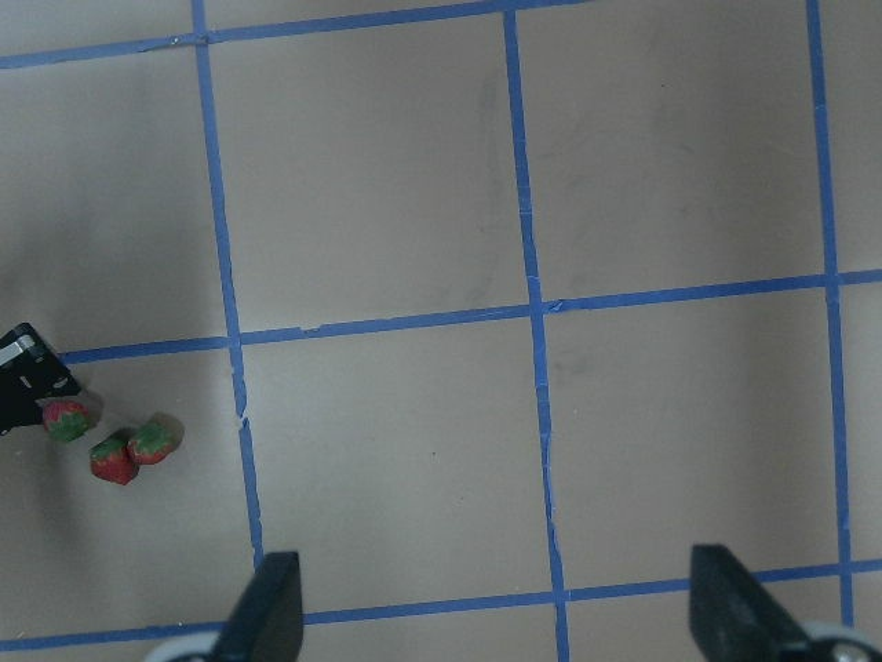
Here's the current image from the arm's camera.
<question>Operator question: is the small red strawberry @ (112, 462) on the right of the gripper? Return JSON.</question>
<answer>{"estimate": false}</answer>
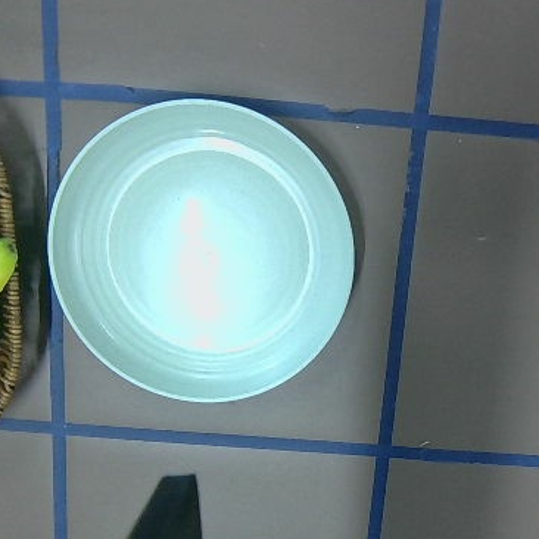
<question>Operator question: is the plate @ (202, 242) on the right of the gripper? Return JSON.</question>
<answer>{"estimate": false}</answer>
